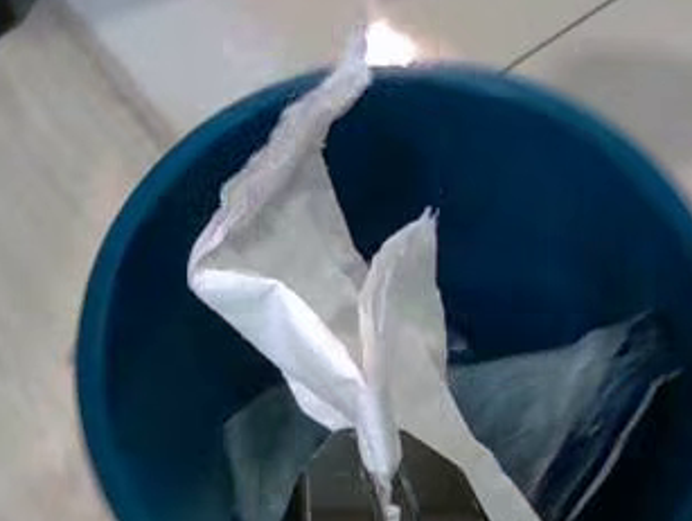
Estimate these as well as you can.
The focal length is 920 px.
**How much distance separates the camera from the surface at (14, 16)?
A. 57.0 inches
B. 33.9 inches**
B.

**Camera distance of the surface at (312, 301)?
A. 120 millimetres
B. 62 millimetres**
A.

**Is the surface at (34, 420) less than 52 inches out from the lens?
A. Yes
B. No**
A.

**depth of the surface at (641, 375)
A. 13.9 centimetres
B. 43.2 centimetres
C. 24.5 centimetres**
B.

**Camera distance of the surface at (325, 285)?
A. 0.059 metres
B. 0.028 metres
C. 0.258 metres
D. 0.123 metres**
D.

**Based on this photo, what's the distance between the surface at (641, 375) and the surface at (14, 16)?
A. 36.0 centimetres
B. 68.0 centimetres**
B.

